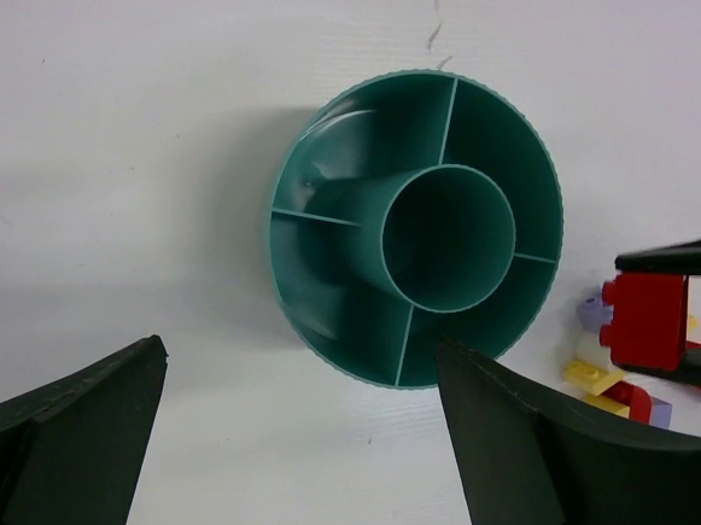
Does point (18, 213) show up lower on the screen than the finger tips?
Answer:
No.
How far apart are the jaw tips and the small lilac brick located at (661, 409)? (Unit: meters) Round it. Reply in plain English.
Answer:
Straight-line range from the fingertips to the small lilac brick located at (661, 409): 0.34 metres.
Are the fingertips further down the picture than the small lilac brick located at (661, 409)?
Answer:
No.
